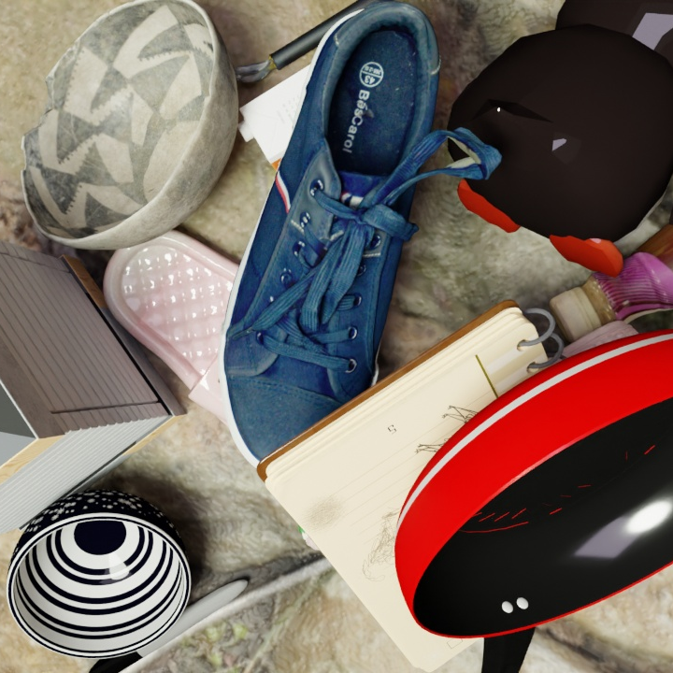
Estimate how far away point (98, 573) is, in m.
0.56
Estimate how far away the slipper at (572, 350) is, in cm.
53.5
